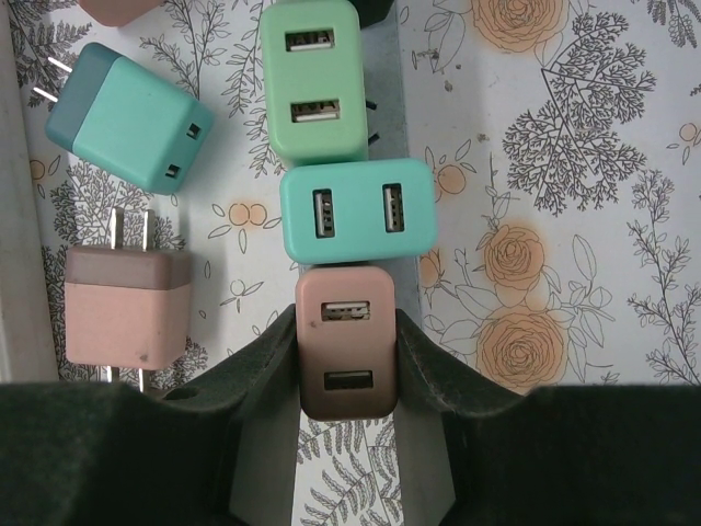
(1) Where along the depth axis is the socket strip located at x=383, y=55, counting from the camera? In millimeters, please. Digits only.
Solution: 181
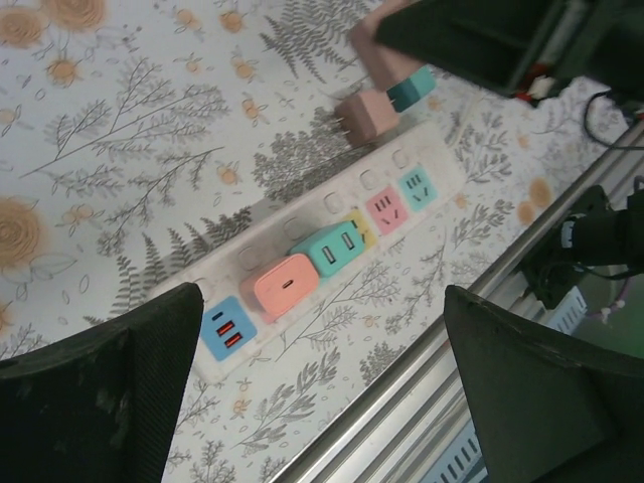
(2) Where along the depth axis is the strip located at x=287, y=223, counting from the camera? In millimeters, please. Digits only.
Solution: 303
